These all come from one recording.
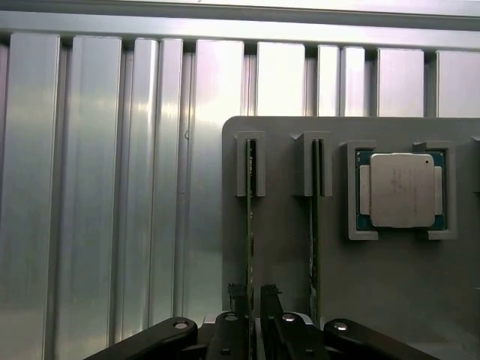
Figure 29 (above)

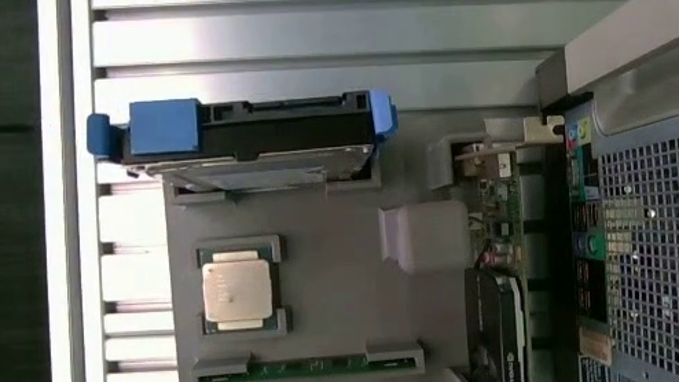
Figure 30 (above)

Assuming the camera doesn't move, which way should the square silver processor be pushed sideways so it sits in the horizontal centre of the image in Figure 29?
left
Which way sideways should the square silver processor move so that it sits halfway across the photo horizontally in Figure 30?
right
